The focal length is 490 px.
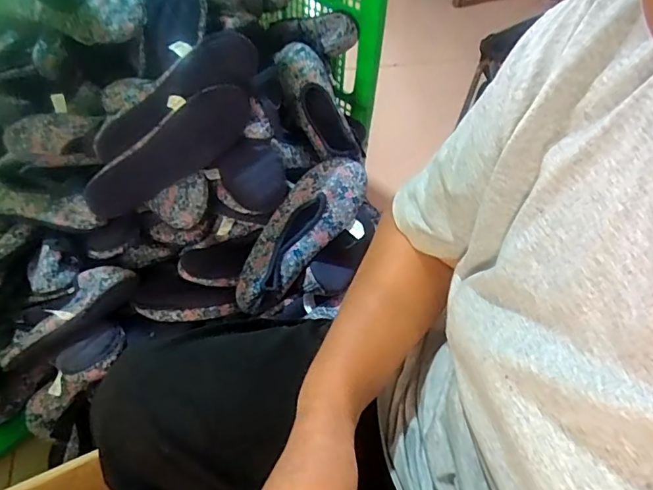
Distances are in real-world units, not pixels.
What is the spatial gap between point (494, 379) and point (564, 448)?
0.055 metres

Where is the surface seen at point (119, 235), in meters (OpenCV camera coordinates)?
(-0.314, -0.014, 0.750)

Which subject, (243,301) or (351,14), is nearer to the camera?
(243,301)

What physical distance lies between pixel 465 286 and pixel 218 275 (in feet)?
1.388

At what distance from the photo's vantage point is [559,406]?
0.900 feet

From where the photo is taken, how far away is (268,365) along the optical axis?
0.446 m

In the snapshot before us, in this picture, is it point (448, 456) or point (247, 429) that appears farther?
point (247, 429)

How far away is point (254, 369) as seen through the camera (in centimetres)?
44.2

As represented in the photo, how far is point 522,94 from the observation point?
295 millimetres

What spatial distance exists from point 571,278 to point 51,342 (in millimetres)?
710

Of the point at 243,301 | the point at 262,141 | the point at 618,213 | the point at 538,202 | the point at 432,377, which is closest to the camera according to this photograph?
the point at 618,213

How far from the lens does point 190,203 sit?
0.714 metres

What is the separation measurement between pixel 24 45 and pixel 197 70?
360 mm

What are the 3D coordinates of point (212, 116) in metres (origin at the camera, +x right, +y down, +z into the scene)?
(-0.164, -0.186, 0.715)

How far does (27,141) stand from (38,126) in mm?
32

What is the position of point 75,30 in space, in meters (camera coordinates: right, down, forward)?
(-0.397, -0.339, 0.783)

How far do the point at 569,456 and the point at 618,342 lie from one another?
7.7 centimetres

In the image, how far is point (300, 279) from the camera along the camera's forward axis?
2.296 ft

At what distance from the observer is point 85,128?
2.463 feet

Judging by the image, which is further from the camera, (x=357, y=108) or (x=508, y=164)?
(x=357, y=108)

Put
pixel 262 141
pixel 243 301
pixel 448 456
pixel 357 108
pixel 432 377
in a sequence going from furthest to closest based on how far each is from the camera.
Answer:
1. pixel 357 108
2. pixel 262 141
3. pixel 243 301
4. pixel 432 377
5. pixel 448 456

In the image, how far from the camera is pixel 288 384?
0.448 m

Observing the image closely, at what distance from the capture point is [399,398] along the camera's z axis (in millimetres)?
441
